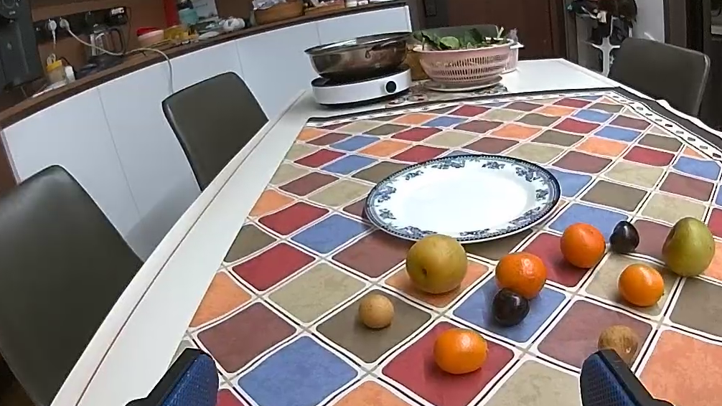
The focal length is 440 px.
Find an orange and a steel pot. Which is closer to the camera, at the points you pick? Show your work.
Orange: at (461, 350), depth ~ 27.1 cm
Steel pot: at (358, 59), depth ~ 95.8 cm
Compare the depths: 27.1 < 95.8
Closer: orange
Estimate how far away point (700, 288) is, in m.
0.31
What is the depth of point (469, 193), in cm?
51.1
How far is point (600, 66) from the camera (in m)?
2.16
